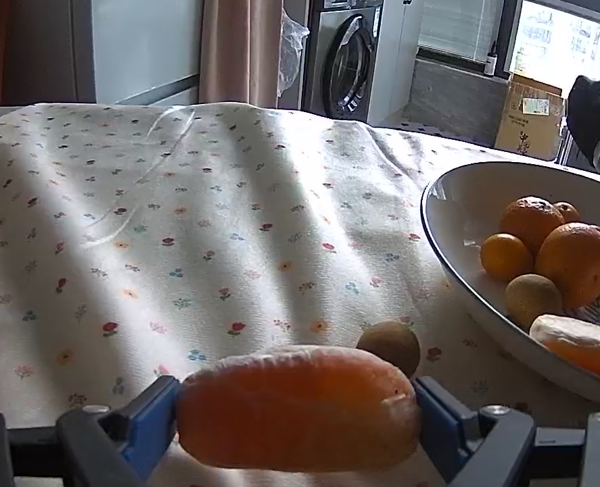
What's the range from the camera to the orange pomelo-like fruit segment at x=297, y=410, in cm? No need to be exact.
12
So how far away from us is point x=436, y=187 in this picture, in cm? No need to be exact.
26
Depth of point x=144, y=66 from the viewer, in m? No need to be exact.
0.95
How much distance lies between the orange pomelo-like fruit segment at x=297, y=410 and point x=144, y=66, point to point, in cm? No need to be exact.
97
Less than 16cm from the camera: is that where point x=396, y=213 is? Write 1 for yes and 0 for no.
0
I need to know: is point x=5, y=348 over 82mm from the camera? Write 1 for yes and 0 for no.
1
